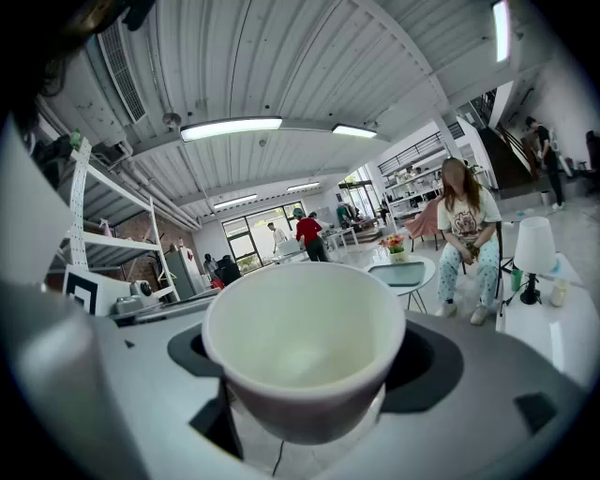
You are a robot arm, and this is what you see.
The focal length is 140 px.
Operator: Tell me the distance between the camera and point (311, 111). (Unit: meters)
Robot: 1.81
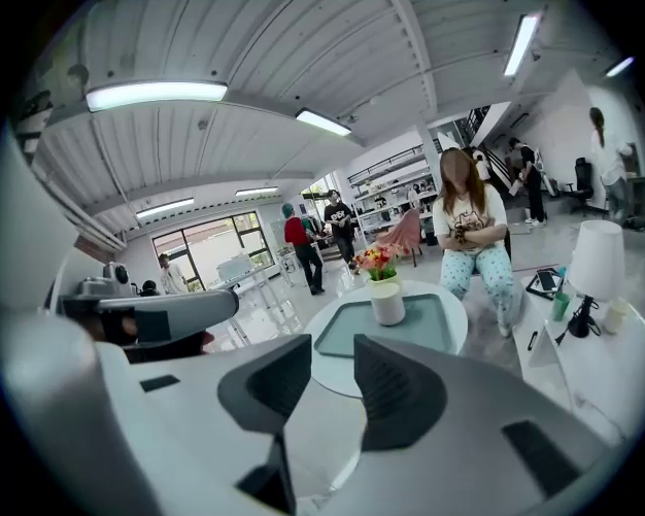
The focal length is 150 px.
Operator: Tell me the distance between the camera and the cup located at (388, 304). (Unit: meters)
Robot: 0.36
